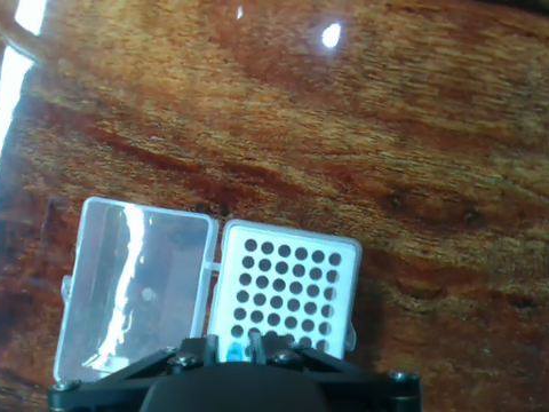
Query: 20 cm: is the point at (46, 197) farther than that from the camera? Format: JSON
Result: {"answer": true}
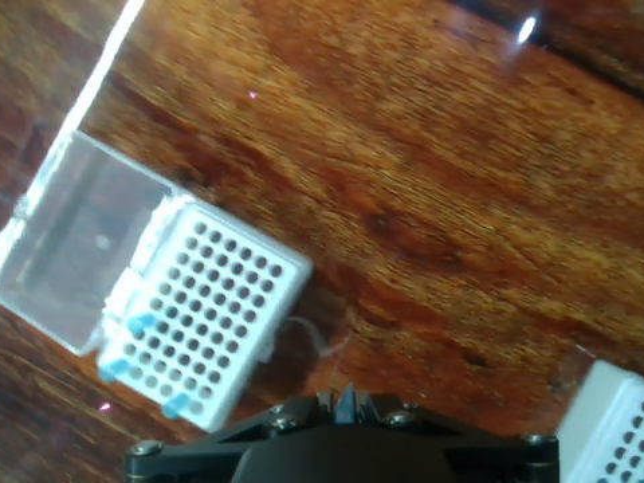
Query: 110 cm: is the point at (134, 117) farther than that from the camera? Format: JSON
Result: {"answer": false}
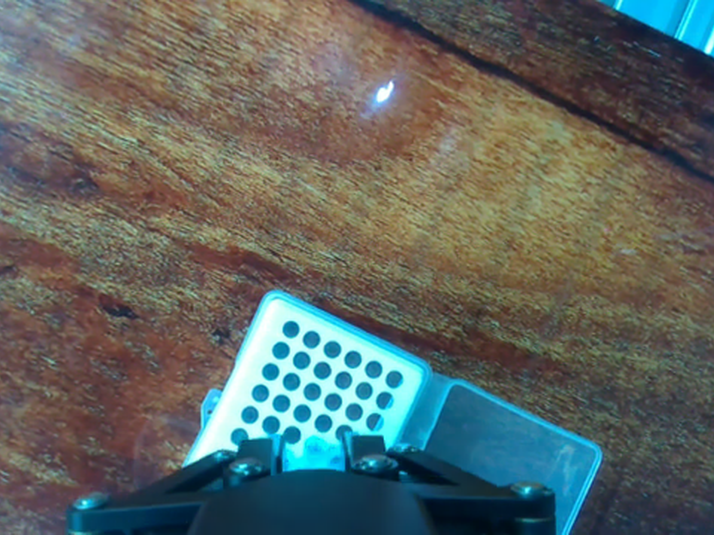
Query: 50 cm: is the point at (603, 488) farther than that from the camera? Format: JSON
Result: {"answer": false}
